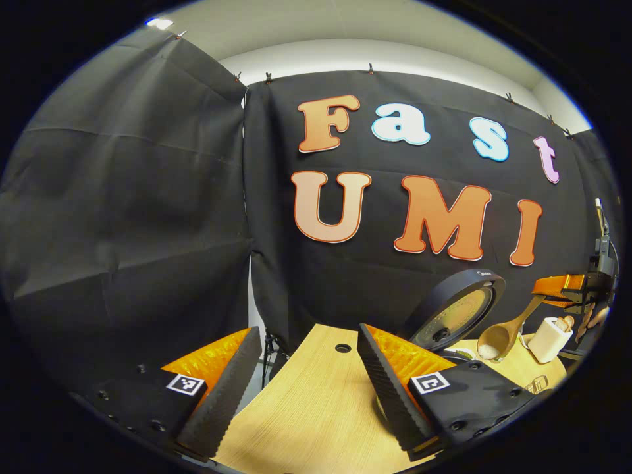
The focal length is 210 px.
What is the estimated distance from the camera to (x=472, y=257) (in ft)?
2.079

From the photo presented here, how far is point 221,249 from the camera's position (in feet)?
2.488

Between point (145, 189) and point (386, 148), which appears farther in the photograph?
point (386, 148)

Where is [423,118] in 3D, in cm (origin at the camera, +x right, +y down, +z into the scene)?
(44.9, -55.0, 65.1)

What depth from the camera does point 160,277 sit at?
473mm

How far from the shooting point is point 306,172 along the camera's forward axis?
864 mm

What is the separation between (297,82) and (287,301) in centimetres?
135.2

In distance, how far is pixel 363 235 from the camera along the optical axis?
0.808m

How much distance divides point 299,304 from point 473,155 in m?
1.133

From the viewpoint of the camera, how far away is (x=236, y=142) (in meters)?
0.869

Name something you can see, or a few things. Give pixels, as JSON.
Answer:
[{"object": "wooden spoon", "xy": [502, 334]}, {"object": "white holder", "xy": [550, 338]}, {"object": "wooden table", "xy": [311, 408]}]

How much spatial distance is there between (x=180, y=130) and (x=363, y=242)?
32.82 inches

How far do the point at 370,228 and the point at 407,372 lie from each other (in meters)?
0.741

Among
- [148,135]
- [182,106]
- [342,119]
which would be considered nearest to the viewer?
[148,135]

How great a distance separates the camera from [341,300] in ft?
2.912

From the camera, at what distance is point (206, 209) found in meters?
0.690

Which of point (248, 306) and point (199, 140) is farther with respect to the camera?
point (248, 306)

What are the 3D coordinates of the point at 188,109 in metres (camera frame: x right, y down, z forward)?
(-0.462, -0.543, 0.537)
